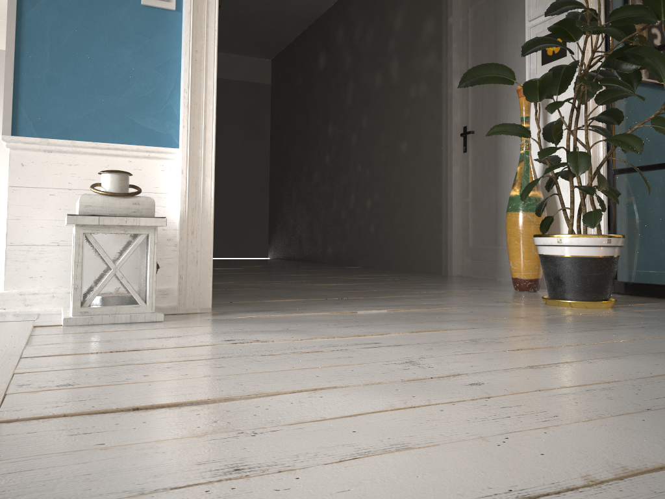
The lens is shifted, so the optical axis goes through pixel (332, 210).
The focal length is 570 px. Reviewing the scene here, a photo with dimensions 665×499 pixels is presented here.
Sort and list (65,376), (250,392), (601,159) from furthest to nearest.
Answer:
(601,159) > (65,376) > (250,392)

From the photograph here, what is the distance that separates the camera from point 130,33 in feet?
6.95

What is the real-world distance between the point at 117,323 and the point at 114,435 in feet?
3.41

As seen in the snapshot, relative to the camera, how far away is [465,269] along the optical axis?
445 cm

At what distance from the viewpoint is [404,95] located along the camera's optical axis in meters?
5.15

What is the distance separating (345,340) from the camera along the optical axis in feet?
4.92

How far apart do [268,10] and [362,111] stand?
198 cm

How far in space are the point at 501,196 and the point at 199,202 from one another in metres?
2.62

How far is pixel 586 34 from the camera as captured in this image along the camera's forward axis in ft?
8.23

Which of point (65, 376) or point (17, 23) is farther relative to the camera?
point (17, 23)

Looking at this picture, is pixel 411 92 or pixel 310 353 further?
pixel 411 92

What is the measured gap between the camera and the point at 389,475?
623 millimetres

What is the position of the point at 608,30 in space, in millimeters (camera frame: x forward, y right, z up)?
(2591, 1243, 811)

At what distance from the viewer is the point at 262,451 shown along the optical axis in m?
0.69

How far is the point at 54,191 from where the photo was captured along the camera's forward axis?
1988mm

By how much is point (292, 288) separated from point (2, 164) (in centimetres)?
571

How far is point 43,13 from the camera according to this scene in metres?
2.00

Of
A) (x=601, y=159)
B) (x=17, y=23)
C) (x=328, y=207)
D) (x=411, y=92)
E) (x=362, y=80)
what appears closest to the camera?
(x=17, y=23)

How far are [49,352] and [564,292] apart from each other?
1.90 meters

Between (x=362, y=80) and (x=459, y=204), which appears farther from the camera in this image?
(x=362, y=80)

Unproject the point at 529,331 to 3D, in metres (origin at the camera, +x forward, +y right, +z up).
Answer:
(1.68, 0.58, -0.35)

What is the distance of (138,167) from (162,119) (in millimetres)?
203

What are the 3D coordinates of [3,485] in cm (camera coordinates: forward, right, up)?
(59, -34, -28)
